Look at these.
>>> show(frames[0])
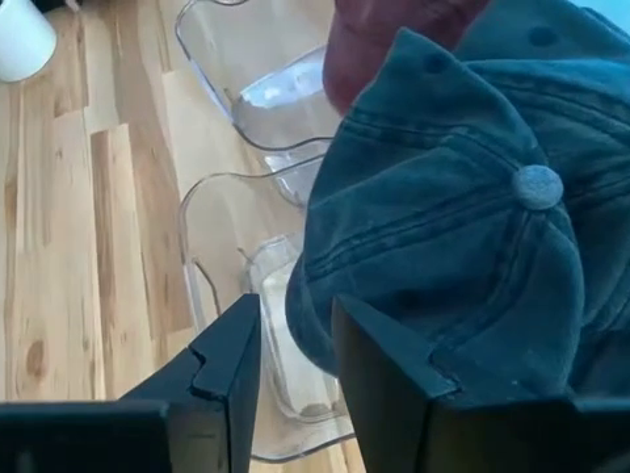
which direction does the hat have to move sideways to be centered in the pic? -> Left
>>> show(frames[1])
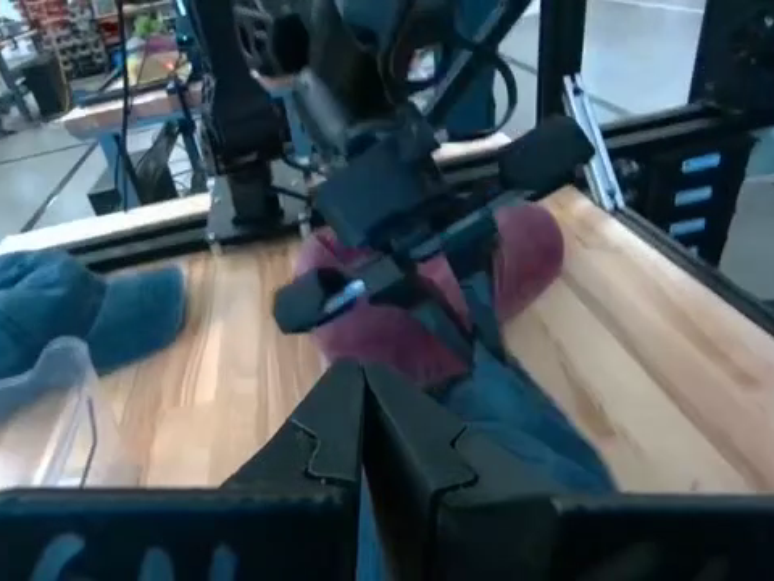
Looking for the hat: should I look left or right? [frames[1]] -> Left
